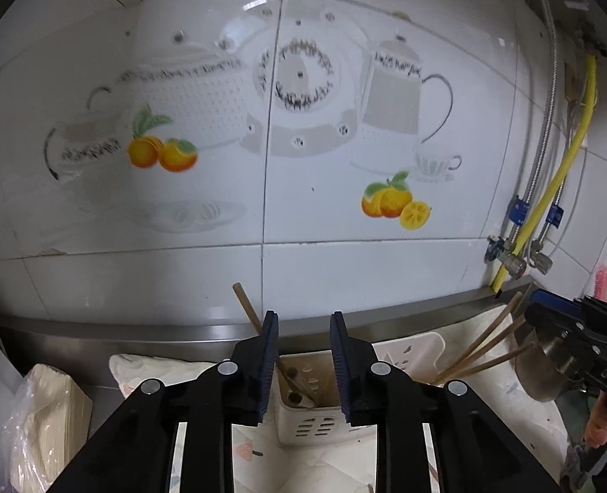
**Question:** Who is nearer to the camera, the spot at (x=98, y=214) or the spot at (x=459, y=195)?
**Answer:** The spot at (x=98, y=214)

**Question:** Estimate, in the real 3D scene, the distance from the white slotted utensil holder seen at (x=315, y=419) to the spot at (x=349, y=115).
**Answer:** 0.282 metres

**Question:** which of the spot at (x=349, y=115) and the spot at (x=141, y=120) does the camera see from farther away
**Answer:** The spot at (x=349, y=115)

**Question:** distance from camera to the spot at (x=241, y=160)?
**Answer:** 0.211 metres

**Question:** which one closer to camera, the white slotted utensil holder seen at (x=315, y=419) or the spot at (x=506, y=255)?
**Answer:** The white slotted utensil holder seen at (x=315, y=419)

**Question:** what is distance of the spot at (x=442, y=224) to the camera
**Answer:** 0.305 metres

